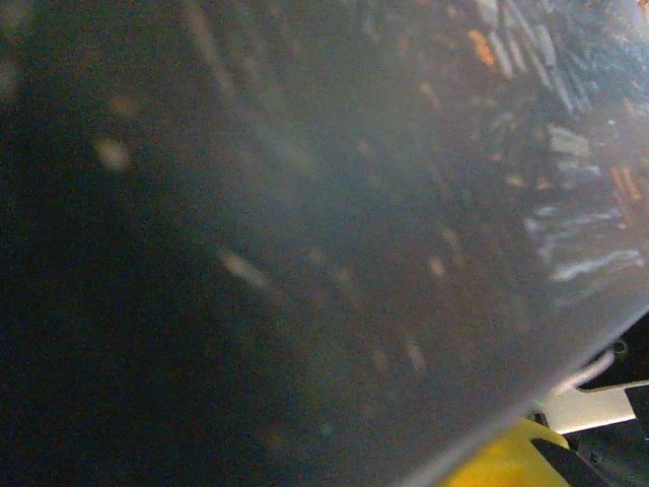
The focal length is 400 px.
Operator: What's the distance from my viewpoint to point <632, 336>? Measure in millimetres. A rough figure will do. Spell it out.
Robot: one hundred twenty-two millimetres
